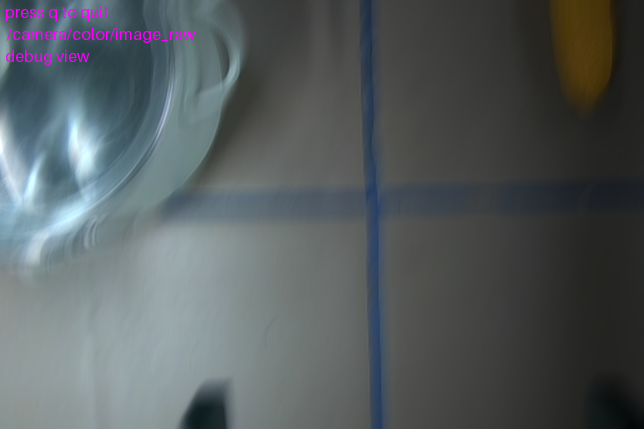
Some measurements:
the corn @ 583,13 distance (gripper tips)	37.9 cm
